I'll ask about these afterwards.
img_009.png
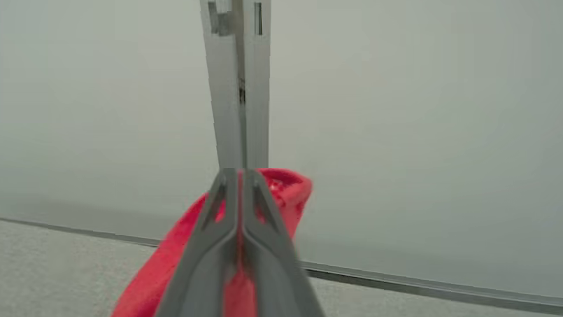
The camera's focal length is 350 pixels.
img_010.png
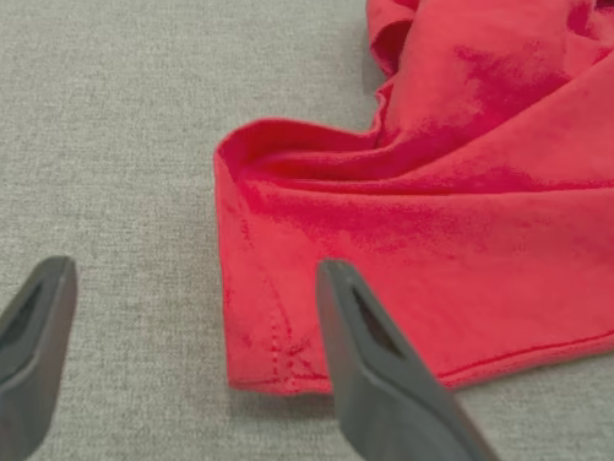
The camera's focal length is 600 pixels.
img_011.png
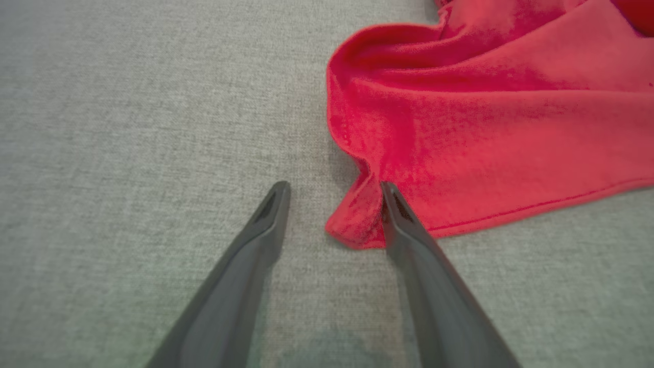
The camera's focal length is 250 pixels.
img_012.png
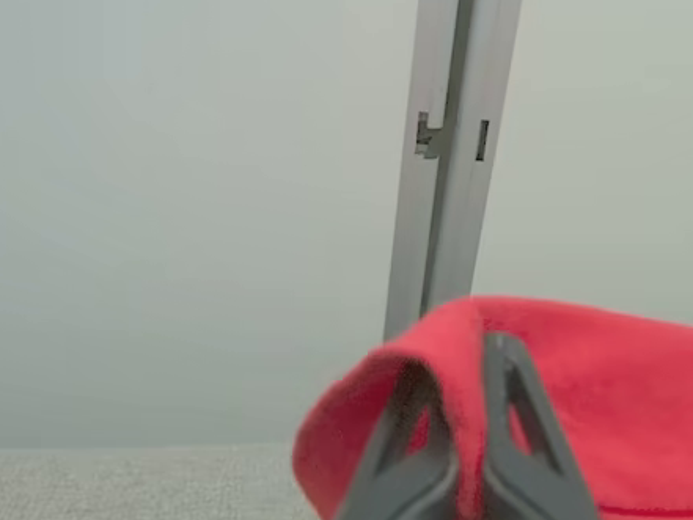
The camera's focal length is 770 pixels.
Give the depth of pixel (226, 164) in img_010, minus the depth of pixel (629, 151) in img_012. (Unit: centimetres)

-48.7

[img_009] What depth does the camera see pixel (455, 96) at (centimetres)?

41.6

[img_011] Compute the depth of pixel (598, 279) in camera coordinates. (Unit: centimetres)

9.1

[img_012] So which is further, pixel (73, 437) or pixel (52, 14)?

pixel (73, 437)

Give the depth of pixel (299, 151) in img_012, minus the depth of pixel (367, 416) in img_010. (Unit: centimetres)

54.0

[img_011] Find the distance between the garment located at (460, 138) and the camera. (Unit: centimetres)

10.7

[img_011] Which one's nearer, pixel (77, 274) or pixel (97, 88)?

pixel (77, 274)

